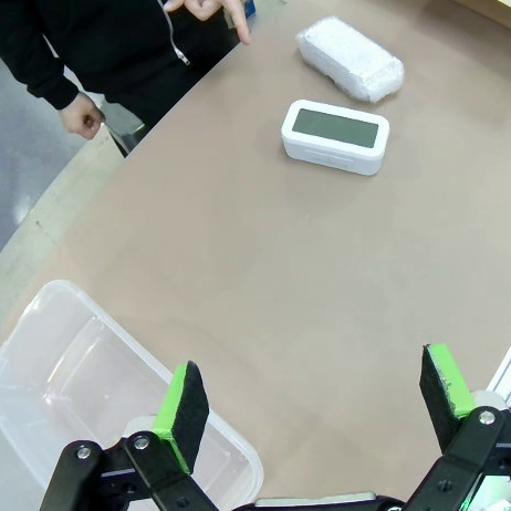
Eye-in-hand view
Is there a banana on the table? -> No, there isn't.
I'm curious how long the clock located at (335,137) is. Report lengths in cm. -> About 13.6 cm
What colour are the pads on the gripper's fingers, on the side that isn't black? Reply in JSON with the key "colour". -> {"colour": "green"}
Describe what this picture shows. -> A robot gripper with black and green fingers is over a tan table holding a clear plastic container, a white device with a grey screen and a white wrapped block, while a person in dark clothes stands at the table's edge.
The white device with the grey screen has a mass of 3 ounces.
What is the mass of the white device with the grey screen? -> The white device has a mass of 3 ounces.
